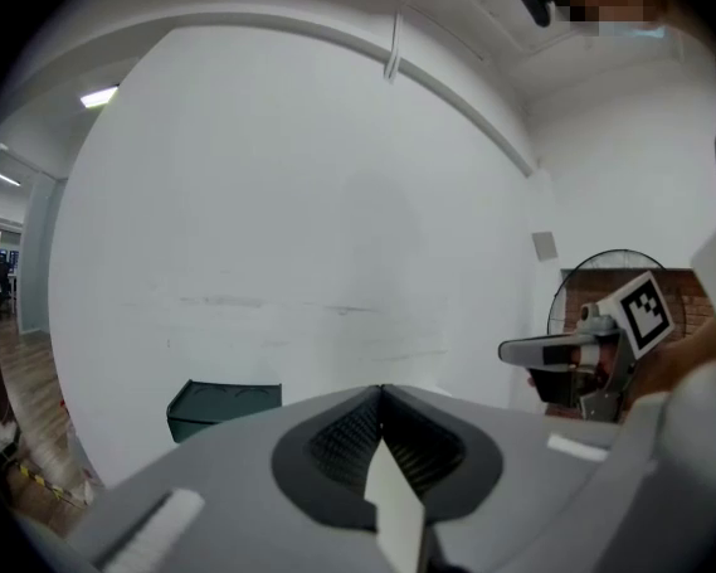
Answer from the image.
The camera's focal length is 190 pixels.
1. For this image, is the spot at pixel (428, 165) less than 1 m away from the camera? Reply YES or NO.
YES
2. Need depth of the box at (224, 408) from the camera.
approximately 0.304 m
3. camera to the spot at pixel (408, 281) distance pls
approximately 0.584 m
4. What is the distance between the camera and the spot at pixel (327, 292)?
approximately 0.490 m
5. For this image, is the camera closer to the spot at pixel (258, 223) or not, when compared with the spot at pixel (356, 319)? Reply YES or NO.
YES
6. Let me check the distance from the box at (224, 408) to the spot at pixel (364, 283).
approximately 0.447 m
